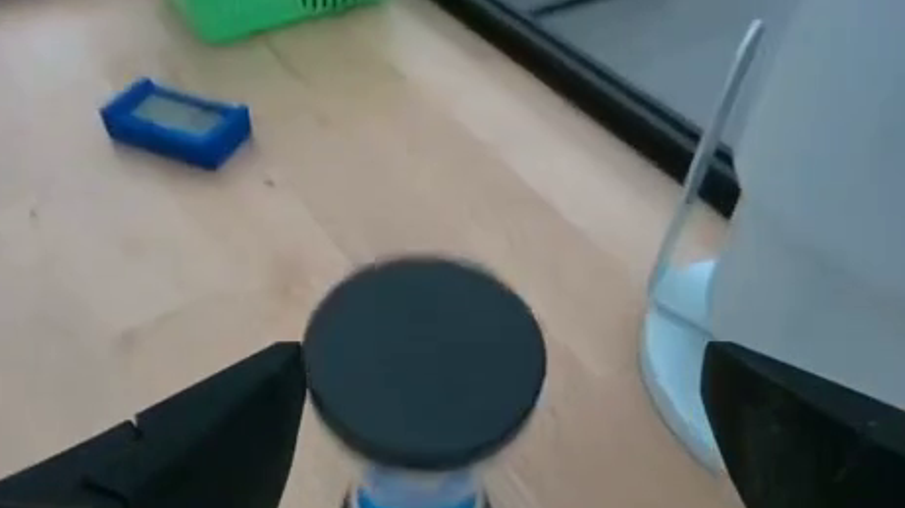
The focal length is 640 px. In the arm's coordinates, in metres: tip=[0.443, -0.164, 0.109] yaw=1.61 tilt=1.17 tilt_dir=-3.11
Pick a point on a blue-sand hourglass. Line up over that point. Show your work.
Blue-sand hourglass: at (423, 342)
Spot straight below the gripper: (500, 394)
Gap right in the image ≈ -0.014 m
Gap up in the image ≈ 0.011 m
Image right, in the arm's axes = (cos(yaw), sin(yaw)) = (cos(1.61), sin(1.61)) = (-0.039, 0.999)
Image up, in the arm's axes = (-sin(yaw), cos(yaw)) = (-0.999, -0.039)
Move = gap right × image right + gap up × image up = -0.014 × (-0.039, 0.999) + 0.011 × (-0.999, -0.039) = (-0.010, -0.014) m
New position = tip + move = (0.443, -0.164) + (-0.010, -0.014) = (0.433, -0.178) m
Length of the move = √((-0.010)² + (-0.014)²) = 0.017 m
Lined up before moving (within 0.02 m)? 0.017 < 0.02, so yes
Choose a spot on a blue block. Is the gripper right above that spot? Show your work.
Blue block: at (191, 128)
Spot straight below the gripper: (500, 394)
Gap right in the image ≈ -0.128 m
Gap up in the image ≈ 0.194 m
Image right, in the arm's axes = (cos(yaw), sin(yaw)) = (cos(1.61), sin(1.61)) = (-0.039, 0.999)
Image up, in the arm's axes = (-sin(yaw), cos(yaw)) = (-0.999, -0.039)
Move = gap right × image right + gap up × image up = -0.128 × (-0.039, 0.999) + 0.194 × (-0.999, -0.039) = (-0.189, -0.135) m
New position = tip + move = (0.443, -0.164) + (-0.189, -0.135) = (0.254, -0.299) m
Length of the move = √((-0.189)² + (-0.135)²) = 0.232 m
Lined up (within 0.02 m)? 0.232 ≥ 0.02, so no
